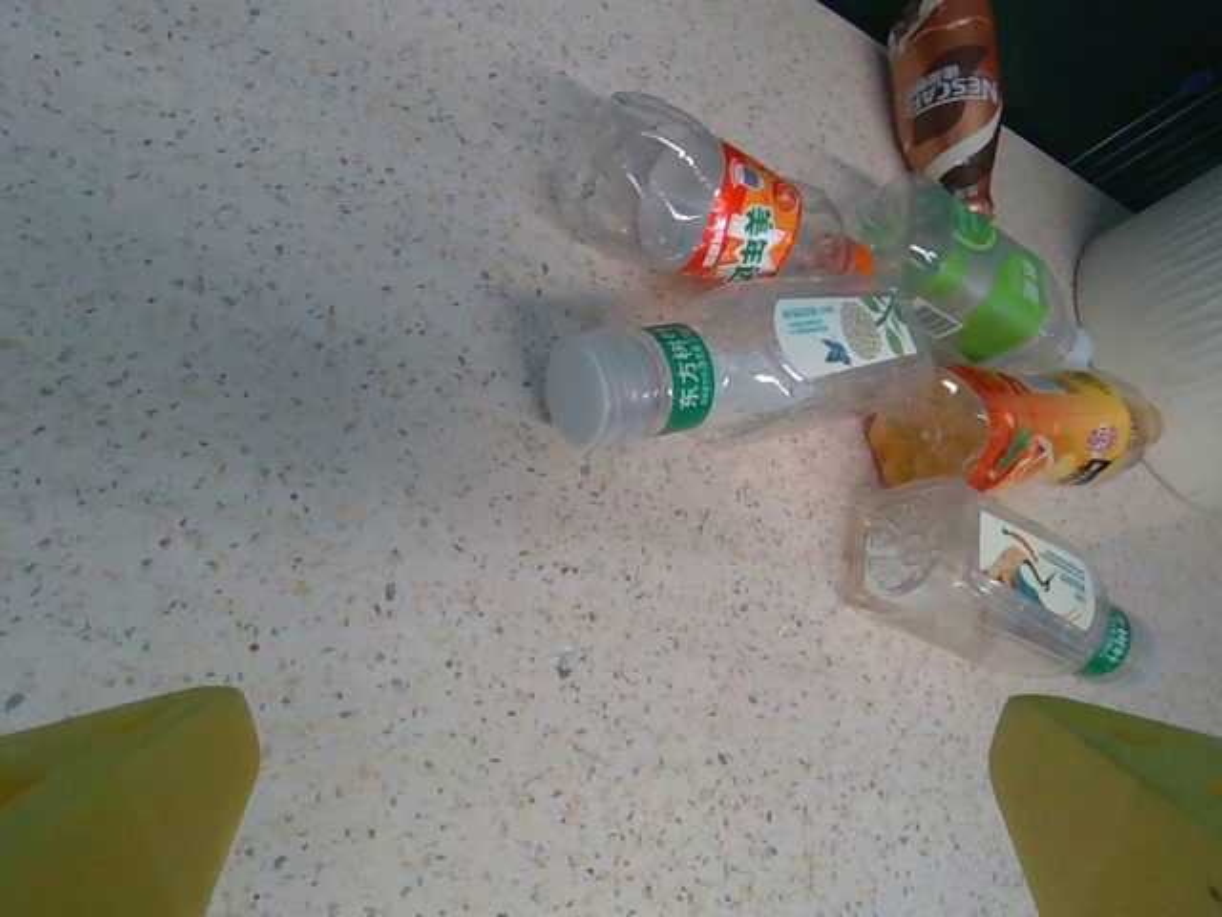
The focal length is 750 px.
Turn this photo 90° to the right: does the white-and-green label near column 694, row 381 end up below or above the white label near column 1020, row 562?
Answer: Above
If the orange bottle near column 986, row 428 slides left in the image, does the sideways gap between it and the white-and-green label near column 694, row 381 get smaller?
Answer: Yes
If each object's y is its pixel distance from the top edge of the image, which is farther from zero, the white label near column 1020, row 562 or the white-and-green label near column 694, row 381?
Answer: The white label
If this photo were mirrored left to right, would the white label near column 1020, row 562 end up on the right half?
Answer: No
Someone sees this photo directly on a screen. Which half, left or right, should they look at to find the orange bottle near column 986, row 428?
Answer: Right
